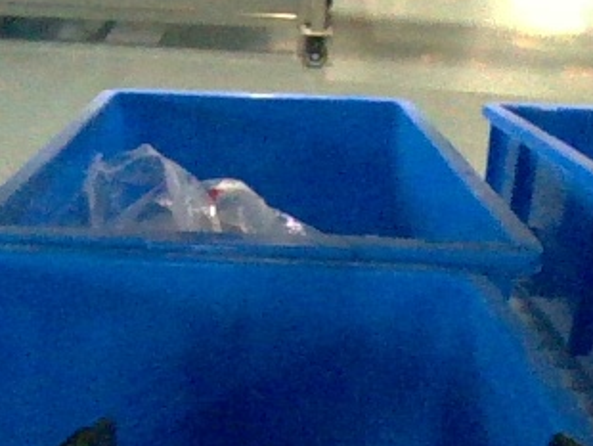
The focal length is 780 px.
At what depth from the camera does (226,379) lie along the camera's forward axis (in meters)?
0.448

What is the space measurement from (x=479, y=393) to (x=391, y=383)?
0.230 feet

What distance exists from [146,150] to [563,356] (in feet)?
1.350

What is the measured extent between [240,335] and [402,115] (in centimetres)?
48.4

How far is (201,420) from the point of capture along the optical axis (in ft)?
1.494

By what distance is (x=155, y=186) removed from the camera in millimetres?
667

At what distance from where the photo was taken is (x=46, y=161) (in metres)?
0.604

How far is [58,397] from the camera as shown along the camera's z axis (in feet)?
1.469

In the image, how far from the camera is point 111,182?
701mm

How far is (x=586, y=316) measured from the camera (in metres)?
0.632

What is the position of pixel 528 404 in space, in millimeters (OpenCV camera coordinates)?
(99, 78, 327)

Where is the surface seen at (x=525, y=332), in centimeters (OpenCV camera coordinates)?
(10.9, 5.2, 36.9)

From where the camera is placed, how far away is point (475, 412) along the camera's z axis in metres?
0.390

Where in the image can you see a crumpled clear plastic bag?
(176, 196)
